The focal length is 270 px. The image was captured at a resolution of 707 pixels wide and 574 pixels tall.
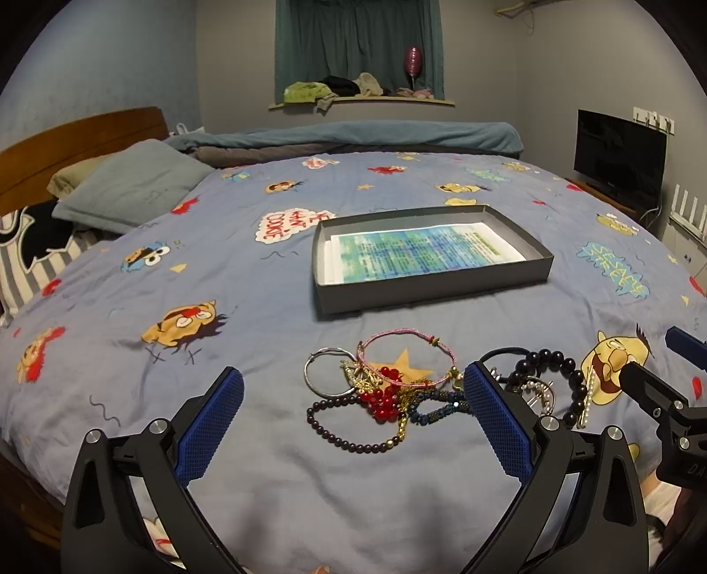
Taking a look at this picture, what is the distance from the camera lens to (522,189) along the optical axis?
642mm

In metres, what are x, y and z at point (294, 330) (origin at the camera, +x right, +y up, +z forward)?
(-0.060, -0.039, 0.268)

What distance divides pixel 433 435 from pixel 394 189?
591 millimetres

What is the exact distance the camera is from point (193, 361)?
0.227 meters

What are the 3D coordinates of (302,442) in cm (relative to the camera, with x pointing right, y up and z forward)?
(-3.8, -11.2, 17.7)

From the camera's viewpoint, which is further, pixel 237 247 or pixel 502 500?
pixel 237 247

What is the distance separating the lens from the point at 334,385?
213 millimetres

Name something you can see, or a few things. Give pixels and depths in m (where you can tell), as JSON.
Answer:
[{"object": "bed", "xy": [264, 309], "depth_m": 0.300}, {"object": "box", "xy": [431, 291], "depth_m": 0.278}, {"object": "curtain", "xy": [358, 44]}]

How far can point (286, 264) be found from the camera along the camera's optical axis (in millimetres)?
377

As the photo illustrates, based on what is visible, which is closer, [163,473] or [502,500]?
[163,473]

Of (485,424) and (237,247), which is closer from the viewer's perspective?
(485,424)

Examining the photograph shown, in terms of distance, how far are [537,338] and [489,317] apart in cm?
5.7

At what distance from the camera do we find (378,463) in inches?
6.48

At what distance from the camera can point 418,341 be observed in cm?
24.2

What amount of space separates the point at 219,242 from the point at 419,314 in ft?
1.242

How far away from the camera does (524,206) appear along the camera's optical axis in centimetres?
52.3

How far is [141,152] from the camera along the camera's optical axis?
0.759 meters

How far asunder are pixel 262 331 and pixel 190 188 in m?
0.856
